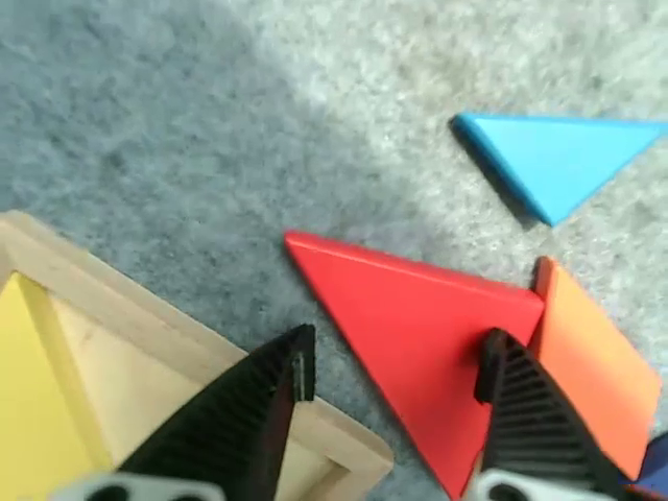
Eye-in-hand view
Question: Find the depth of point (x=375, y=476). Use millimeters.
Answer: roughly 137 mm

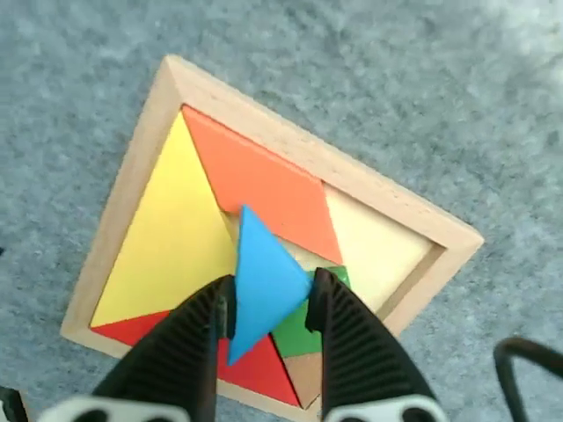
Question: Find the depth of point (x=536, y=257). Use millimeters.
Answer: roughly 153 mm

